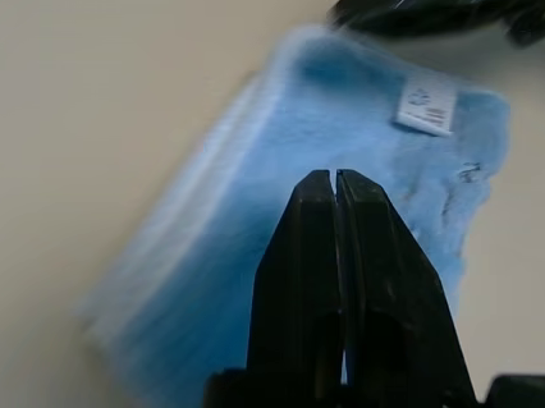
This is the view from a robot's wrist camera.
> Across, is the white tag at pixel (x=429, y=94) bigger than 2 in? Write 1 for yes and 0 for no.
0
> So how far is the white tag at pixel (x=429, y=94) from the towel at pixel (x=166, y=313), in inches?
5.8
> Out of the white tag at pixel (x=429, y=94) and the towel at pixel (x=166, y=313), which is closer in?
towel
